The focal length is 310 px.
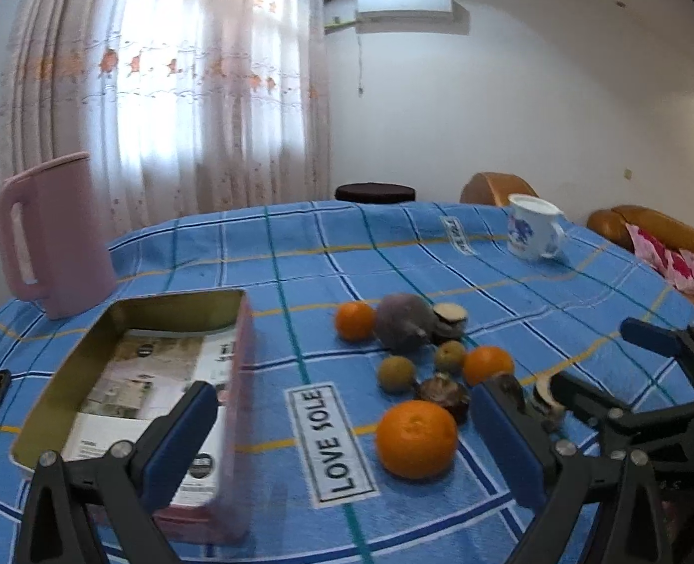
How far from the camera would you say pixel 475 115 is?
207.8cm

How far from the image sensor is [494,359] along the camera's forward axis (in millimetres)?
198

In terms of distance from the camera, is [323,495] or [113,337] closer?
[323,495]

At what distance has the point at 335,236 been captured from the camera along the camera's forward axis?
0.469 m

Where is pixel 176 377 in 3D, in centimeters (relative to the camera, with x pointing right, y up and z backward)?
(-13.9, -7.6, -21.2)

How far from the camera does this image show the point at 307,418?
0.605ft

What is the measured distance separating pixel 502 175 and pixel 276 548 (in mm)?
1754

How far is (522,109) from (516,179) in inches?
45.24

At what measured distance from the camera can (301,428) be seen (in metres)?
0.177

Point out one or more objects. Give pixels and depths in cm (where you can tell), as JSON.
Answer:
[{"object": "round purple fruit", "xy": [404, 322], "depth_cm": 23.0}, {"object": "blue checked tablecloth", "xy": [302, 265], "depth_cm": 41.5}, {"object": "dark stool", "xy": [375, 191], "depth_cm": 212.3}, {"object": "pink pitcher", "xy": [53, 235]}, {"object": "open pink tin", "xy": [247, 355]}]

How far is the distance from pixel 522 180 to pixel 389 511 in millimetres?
1716

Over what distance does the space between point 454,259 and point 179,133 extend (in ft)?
4.100

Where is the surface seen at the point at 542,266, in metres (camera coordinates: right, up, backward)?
(0.327, 0.030, -0.436)

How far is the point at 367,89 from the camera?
2227 mm

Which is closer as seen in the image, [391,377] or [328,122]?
[391,377]

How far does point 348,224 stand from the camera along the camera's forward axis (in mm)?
480

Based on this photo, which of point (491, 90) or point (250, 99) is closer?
point (250, 99)

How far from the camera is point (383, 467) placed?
0.495 ft
